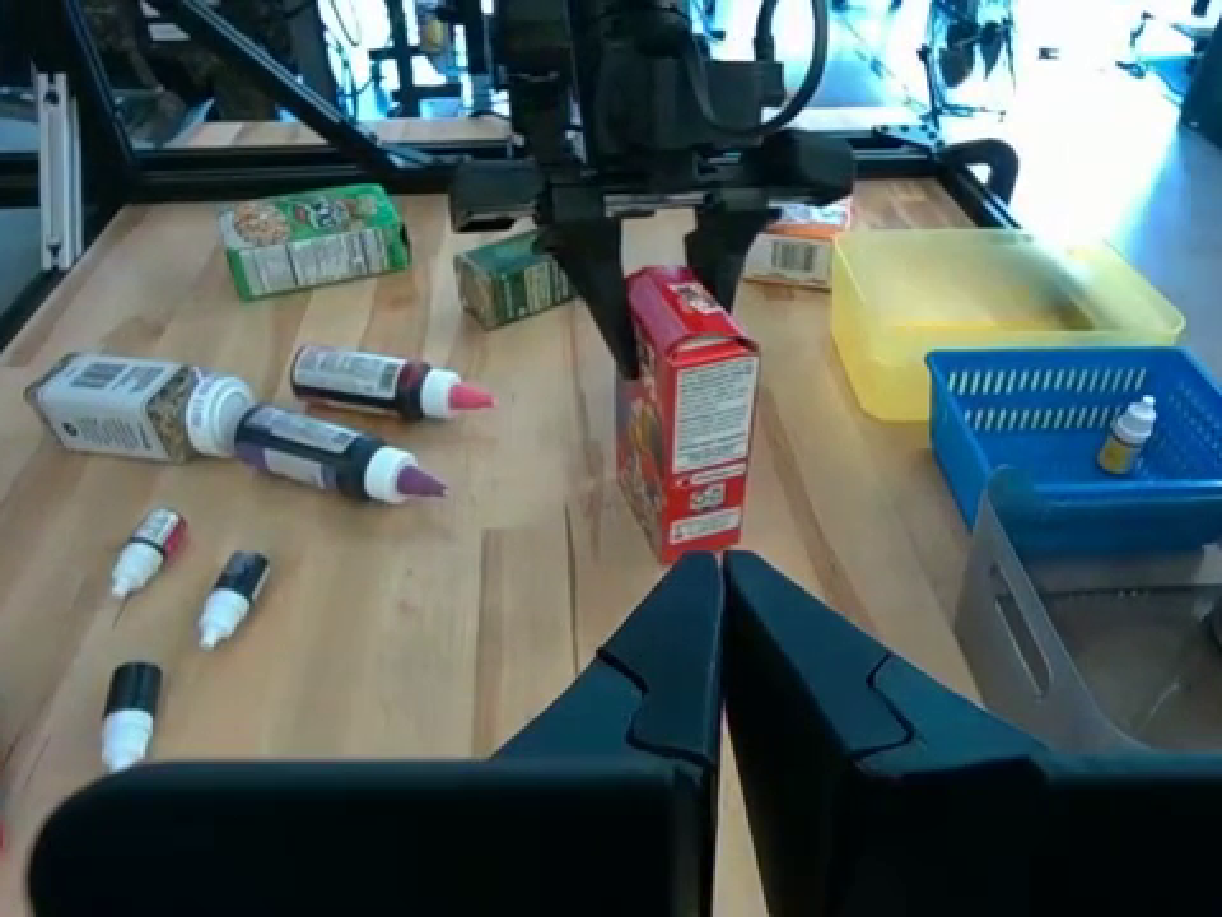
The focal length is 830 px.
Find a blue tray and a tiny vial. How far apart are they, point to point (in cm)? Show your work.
Blue tray: pixel (1027, 403), depth: about 47.4 cm
Tiny vial: pixel (240, 584), depth: about 37.7 cm
Offset across the image: about 41.3 cm
Depth offset = 47.4 - 37.7 = 9.7 cm
Straight-line distance = sqrt(offset across the image^2 + depth offset^2) = sqrt(41.3^2 + 9.7^2) = 42.4 cm
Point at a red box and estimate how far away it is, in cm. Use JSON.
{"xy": [688, 398], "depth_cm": 34.6}
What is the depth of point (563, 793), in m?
0.035
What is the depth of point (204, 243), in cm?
65.0
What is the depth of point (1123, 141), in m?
3.106
